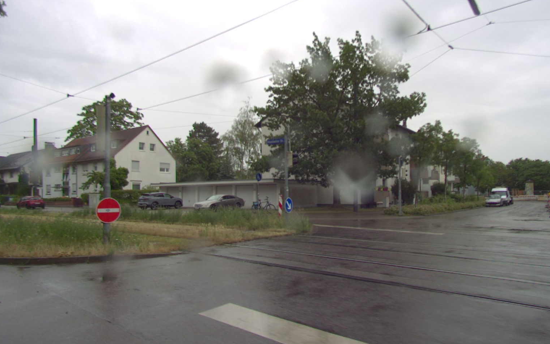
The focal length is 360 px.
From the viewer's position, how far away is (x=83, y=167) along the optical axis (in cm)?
5347

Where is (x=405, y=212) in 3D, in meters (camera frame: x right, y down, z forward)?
(8.82, 2.65, 23.79)

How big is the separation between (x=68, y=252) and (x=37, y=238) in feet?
5.16

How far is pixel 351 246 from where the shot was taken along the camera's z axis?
9.81 meters

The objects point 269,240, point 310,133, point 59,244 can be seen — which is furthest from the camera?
point 310,133

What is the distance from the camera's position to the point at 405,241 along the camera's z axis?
34.2 ft

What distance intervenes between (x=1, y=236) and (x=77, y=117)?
8205cm

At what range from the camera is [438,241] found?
33.4 ft

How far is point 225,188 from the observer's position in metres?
35.1

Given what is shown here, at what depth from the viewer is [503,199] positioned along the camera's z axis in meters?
44.8

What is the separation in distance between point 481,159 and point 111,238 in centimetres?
4087

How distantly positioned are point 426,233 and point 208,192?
89.0 feet

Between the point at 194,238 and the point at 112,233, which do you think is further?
the point at 112,233

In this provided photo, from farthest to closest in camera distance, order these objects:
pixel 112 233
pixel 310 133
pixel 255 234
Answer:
pixel 310 133
pixel 112 233
pixel 255 234

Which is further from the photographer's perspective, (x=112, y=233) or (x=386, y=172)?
(x=386, y=172)

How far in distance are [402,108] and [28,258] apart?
21698 mm

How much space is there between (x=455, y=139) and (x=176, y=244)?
29.6m

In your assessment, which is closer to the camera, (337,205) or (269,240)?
(269,240)

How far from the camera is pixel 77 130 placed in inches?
3208

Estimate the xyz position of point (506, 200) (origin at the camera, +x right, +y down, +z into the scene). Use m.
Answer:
(29.65, 3.59, 44.71)

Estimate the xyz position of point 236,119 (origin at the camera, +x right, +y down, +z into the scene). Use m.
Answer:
(-5.83, -7.82, 56.29)

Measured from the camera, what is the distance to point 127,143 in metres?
49.6

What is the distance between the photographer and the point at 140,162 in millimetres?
51157
